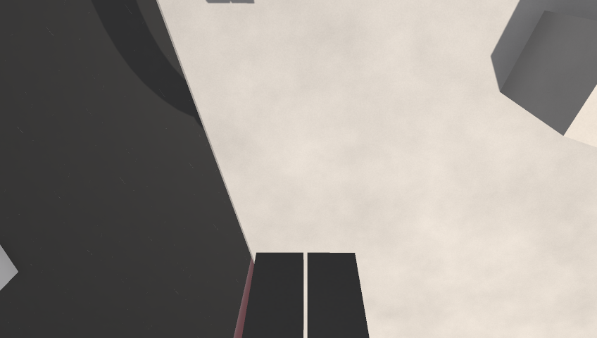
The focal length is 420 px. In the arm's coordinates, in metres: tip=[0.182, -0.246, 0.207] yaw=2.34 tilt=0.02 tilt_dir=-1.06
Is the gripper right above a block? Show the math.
Block: at (559, 76)
Where the gripper would land: (312, 86)
Gap right in the picture ≈ 0.137 m
Gap up in the picture ≈ 0.019 m
Picture right, in the arm's axes = (cos(yaw), sin(yaw)) = (cos(2.34), sin(2.34)) = (-0.696, 0.718)
Picture up, in the arm's axes = (-sin(yaw), cos(yaw)) = (-0.718, -0.696)
Move = gap right × picture right + gap up × picture up = 0.137 × (-0.696, 0.718) + 0.019 × (-0.718, -0.696) = (-0.109, 0.085) m
Target = tip + move = (0.182, -0.246) + (-0.109, 0.085) = (0.073, -0.161) m
Distance to move = √((-0.109)² + 0.085²) = 0.138 m
Lined up (within 0.02 m)? 0.138 ≥ 0.02, so no
